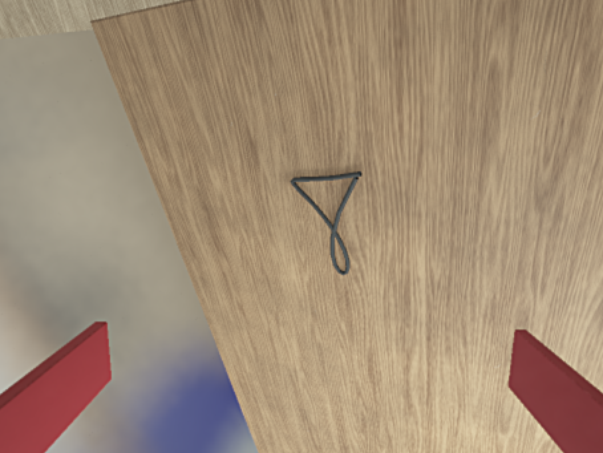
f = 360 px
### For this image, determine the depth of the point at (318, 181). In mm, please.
305mm

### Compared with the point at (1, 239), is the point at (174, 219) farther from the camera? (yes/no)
no

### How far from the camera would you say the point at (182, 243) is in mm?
440mm

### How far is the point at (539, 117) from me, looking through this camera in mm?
215mm

